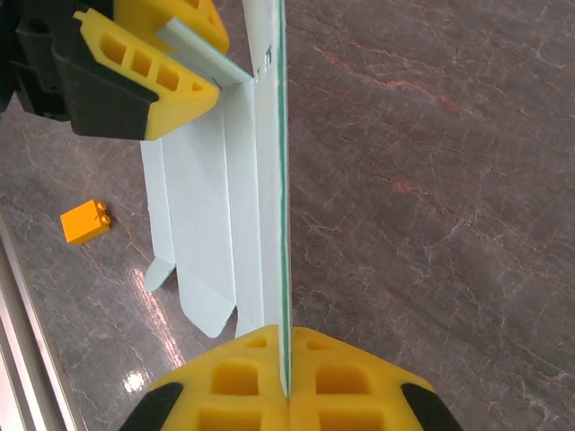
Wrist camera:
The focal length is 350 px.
> From where the camera stands, is pixel (444, 304) or pixel (135, 32) closer?
1) pixel (444, 304)
2) pixel (135, 32)
2
> From where the camera stands, is pixel (164, 41) or pixel (321, 206) closer?
1) pixel (164, 41)
2) pixel (321, 206)
1
> From where the camera stands, is pixel (462, 22) or pixel (214, 42) closer?
1) pixel (214, 42)
2) pixel (462, 22)
1
